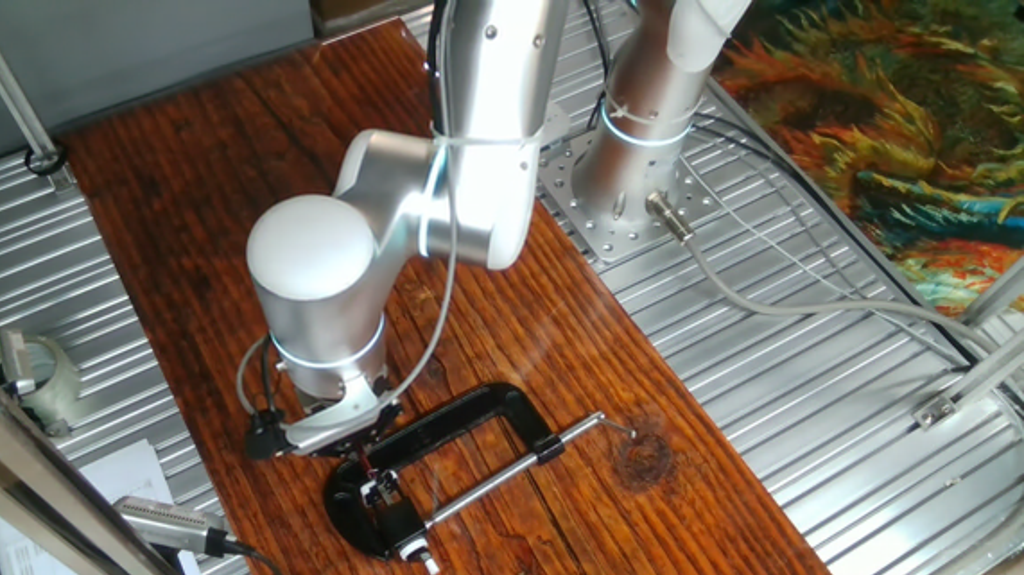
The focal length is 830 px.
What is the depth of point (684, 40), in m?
0.944
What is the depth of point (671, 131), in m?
1.095
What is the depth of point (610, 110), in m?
1.104
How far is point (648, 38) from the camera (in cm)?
98.2
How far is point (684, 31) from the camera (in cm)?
92.9
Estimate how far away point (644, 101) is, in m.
1.049
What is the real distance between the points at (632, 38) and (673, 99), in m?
0.093
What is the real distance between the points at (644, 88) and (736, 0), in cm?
14.7
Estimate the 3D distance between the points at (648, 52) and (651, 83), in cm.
4.1
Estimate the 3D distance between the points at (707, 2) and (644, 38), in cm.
9.9
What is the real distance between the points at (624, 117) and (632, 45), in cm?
10.1
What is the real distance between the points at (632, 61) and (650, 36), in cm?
5.0
